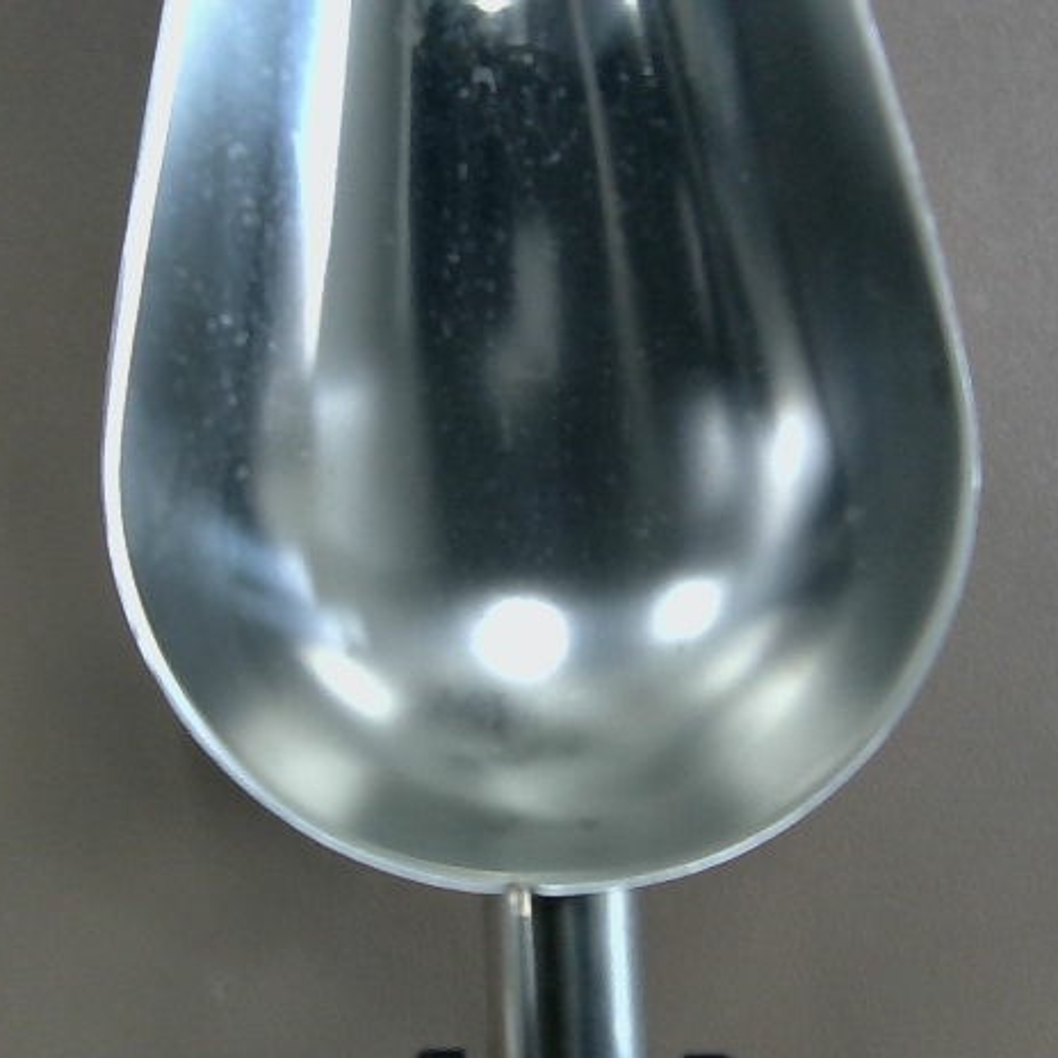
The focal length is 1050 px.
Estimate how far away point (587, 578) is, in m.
0.148
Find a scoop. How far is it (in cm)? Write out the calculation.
Position in the image: (541, 477)
Opposite edges: (112, 547), (967, 547)
Span in the image = 967 - 112 = 855 px
True span: about 11.8 cm
Distance = focal length * true span / span in the image = 1050 * 11.8 / 855 = 14.5 cm
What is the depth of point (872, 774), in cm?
16.7
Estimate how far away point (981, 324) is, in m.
0.159
